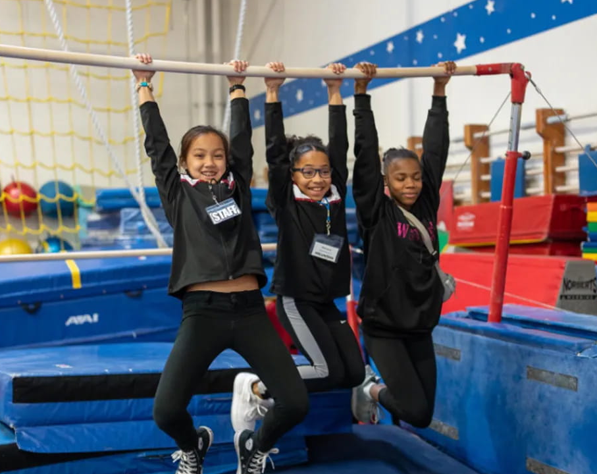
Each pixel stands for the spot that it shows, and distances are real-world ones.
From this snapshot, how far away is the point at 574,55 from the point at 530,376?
98.7 inches

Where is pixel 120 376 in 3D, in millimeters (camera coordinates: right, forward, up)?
(-772, 3083, -605)

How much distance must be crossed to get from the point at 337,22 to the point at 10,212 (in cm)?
456

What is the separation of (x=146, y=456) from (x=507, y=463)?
151cm

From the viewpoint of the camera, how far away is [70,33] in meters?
8.33

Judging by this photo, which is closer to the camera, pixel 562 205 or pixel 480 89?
pixel 562 205

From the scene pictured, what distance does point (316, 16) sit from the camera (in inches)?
268

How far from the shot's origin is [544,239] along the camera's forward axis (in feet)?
13.8

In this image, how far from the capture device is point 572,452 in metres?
2.55

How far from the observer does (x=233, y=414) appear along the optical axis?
2936mm

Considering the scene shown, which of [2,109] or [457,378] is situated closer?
[457,378]

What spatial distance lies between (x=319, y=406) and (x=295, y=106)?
4.34 metres

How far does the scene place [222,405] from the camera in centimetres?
321

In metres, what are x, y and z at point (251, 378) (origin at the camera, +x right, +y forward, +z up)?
(-0.20, 2.98, -0.59)

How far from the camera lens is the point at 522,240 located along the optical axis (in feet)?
14.3

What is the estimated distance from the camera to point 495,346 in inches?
118

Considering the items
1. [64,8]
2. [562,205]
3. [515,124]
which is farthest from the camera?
[64,8]

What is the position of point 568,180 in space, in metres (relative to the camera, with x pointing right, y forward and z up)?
(1.78, 4.67, 0.37)

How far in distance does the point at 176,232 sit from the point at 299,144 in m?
0.73

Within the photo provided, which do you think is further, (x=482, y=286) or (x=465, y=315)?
(x=482, y=286)

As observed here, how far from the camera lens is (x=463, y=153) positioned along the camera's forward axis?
5573 mm

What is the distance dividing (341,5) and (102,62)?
175 inches

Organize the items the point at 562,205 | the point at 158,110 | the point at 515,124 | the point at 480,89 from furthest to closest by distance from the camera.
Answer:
1. the point at 480,89
2. the point at 562,205
3. the point at 515,124
4. the point at 158,110
